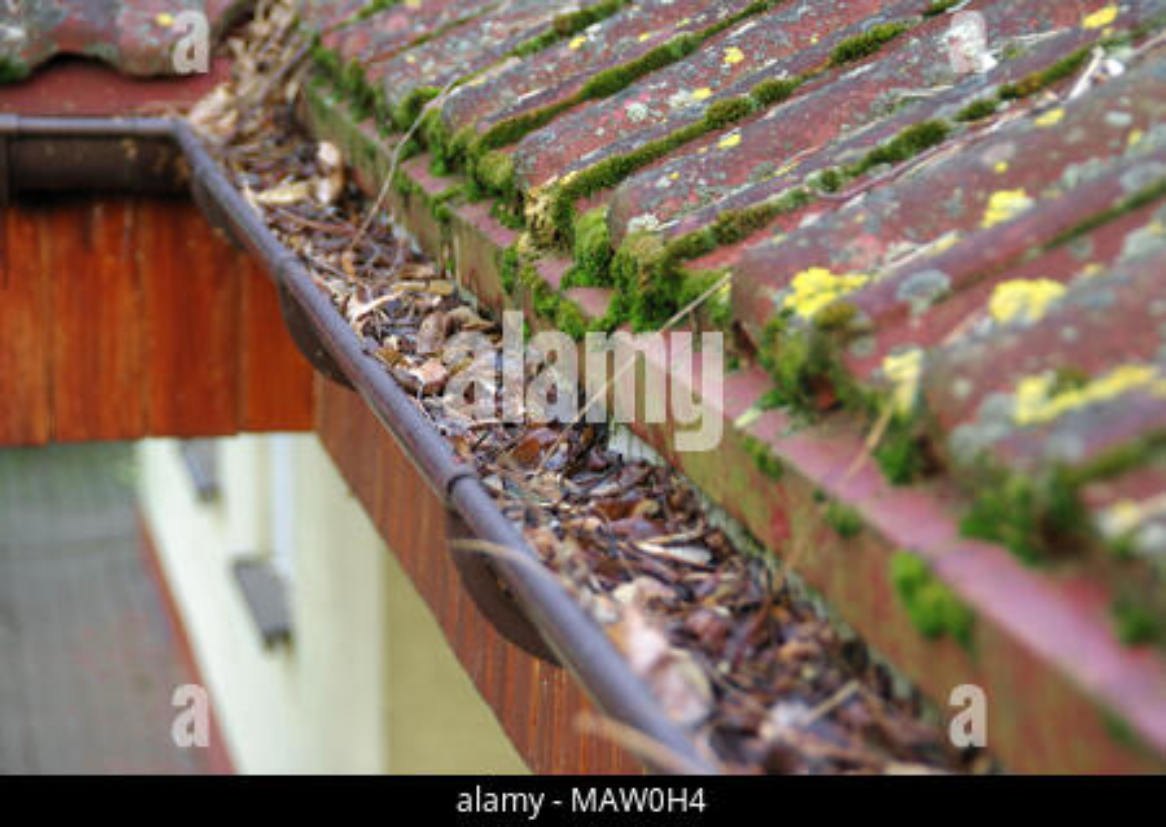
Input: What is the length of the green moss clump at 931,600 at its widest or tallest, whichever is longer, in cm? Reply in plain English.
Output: The true length of the green moss clump at 931,600, not its pixel size, is 5.1 centimeters.
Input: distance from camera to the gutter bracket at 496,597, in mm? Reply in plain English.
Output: The distance between the lens and the gutter bracket at 496,597 is 1040 millimeters.
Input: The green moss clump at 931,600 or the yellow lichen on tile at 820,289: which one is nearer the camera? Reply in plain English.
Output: Between the green moss clump at 931,600 and the yellow lichen on tile at 820,289, the one that comes first in depth is the green moss clump.
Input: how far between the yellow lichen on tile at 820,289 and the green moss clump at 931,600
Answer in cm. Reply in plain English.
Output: Measured in 3D, the distance from the yellow lichen on tile at 820,289 to the green moss clump at 931,600 is 21.1 centimeters.
